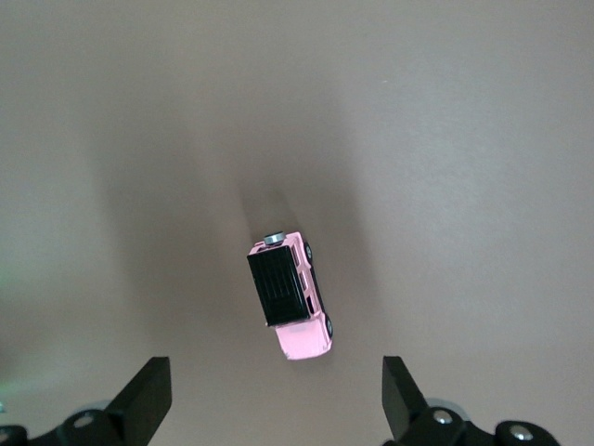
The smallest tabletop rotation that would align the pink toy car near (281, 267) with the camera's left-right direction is 73 degrees.
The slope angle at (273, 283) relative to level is 2 degrees.
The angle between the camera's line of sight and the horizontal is 75 degrees.
